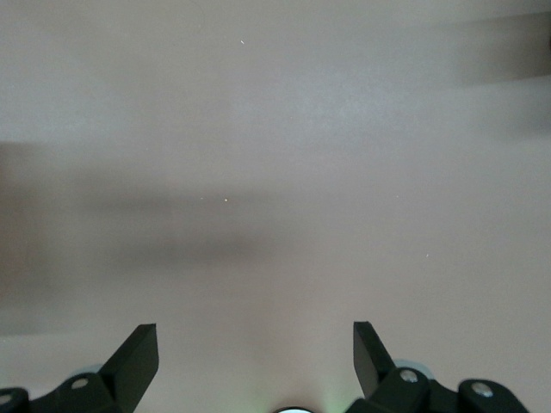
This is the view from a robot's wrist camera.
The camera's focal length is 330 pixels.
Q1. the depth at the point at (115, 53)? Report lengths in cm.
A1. Its depth is about 57.6 cm.

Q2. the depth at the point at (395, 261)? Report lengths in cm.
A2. Its depth is about 62.6 cm.

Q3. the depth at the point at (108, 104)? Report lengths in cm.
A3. Its depth is about 59.2 cm.

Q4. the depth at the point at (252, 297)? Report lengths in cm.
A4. Its depth is about 65.0 cm.

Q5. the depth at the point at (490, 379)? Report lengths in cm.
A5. Its depth is about 66.4 cm.

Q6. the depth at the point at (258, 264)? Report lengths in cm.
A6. Its depth is about 63.7 cm.

